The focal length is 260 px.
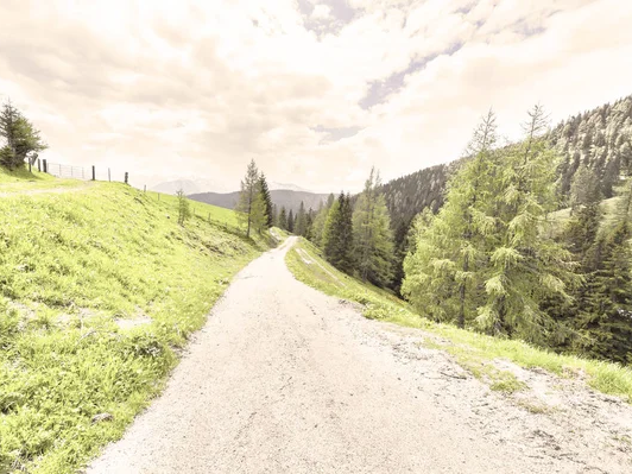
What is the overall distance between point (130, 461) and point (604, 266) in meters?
49.5

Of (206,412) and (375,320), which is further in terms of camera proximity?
(375,320)

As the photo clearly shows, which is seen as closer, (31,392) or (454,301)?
(31,392)

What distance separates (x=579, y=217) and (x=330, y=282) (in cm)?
4055

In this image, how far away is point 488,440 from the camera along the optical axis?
5331 mm

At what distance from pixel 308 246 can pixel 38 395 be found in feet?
202

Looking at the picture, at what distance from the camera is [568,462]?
4.81 metres

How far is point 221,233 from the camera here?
42.7 metres

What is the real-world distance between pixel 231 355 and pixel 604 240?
49.8 metres

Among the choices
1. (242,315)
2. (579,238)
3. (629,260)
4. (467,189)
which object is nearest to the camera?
(242,315)

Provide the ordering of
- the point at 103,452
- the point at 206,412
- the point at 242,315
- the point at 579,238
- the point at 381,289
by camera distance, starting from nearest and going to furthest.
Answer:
the point at 103,452
the point at 206,412
the point at 242,315
the point at 579,238
the point at 381,289

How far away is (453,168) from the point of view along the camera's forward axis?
63.2 feet

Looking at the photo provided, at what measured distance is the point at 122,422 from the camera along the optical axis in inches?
197

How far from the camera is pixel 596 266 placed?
3620 centimetres

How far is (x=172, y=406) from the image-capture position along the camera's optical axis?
5.71 m

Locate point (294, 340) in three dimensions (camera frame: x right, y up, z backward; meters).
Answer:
(-0.86, -3.83, -9.75)

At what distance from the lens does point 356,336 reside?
10.5m

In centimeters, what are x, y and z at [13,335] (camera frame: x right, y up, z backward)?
(-690, -225, -561)

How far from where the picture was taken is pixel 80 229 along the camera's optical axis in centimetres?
1241

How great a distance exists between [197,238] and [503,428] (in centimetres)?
3174

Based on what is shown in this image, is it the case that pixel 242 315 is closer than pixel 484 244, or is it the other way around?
pixel 242 315

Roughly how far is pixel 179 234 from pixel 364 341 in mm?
23816

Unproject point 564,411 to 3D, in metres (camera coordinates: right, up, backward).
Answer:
(5.39, -3.82, -6.12)
